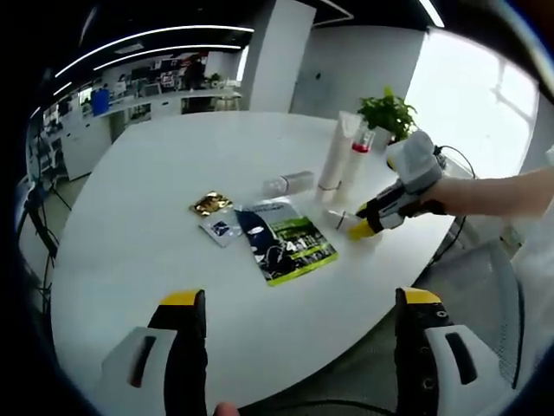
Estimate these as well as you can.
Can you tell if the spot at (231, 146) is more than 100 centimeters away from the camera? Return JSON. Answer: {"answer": false}
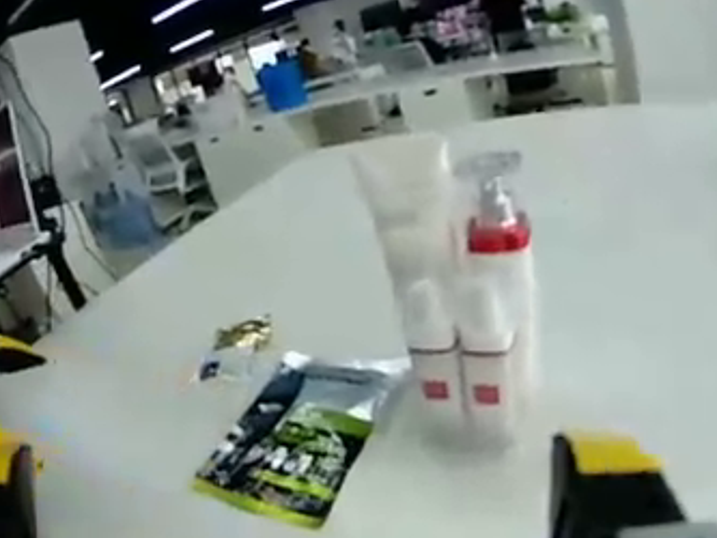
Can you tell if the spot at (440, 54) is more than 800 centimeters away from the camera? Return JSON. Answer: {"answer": false}
